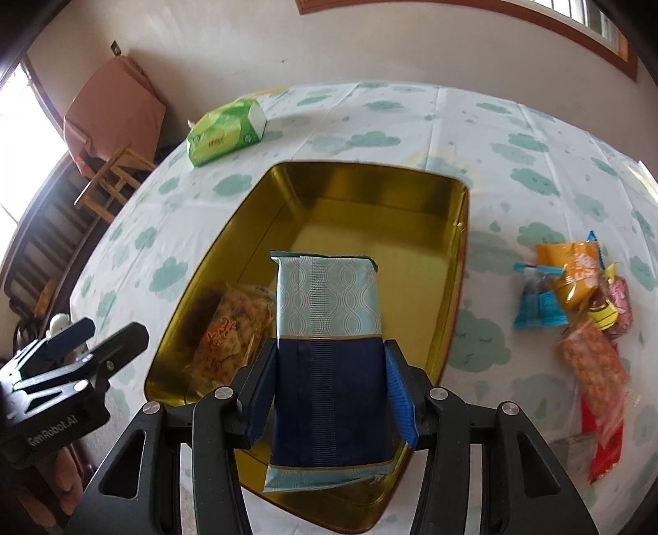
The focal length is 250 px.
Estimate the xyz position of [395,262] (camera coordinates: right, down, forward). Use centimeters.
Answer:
(5.2, -1.3, 19.6)

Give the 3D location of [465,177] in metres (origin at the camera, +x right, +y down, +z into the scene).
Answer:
(0.144, -0.107, 0.224)

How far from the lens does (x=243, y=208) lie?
0.644 feet

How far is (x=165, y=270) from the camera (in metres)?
0.260

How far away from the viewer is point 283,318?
0.374ft

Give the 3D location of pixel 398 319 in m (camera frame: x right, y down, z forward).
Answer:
(0.049, 0.029, 0.173)

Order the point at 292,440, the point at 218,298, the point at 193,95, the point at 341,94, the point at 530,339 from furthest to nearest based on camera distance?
the point at 193,95 → the point at 341,94 → the point at 218,298 → the point at 530,339 → the point at 292,440

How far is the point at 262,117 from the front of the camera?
37.7 centimetres

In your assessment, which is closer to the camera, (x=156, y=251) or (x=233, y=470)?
(x=233, y=470)

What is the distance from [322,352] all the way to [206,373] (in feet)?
0.373

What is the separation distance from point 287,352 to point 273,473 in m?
0.055

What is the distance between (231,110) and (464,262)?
40.4 cm

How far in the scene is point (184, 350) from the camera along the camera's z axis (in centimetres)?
16.2

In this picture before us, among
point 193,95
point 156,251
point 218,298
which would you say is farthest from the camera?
point 193,95

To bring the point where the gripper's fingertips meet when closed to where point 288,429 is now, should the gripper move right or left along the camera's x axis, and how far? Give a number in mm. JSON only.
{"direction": "left", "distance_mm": 18}

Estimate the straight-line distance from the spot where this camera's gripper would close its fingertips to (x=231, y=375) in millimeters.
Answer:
83

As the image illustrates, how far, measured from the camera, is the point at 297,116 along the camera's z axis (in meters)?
0.378

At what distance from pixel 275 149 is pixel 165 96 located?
2078 mm

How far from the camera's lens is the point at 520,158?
22.4cm

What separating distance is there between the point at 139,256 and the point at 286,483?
359 mm

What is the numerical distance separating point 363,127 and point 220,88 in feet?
5.154

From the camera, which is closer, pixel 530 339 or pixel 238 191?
pixel 530 339

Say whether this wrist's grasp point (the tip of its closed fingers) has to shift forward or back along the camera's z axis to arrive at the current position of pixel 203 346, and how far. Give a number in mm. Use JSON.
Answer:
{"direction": "forward", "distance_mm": 40}

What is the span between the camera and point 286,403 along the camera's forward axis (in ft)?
0.310

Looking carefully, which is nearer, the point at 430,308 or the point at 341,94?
the point at 430,308

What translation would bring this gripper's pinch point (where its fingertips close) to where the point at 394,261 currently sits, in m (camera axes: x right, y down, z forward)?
(0.051, -0.051, 0.067)

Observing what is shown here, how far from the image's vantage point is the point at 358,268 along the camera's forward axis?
12.7 centimetres
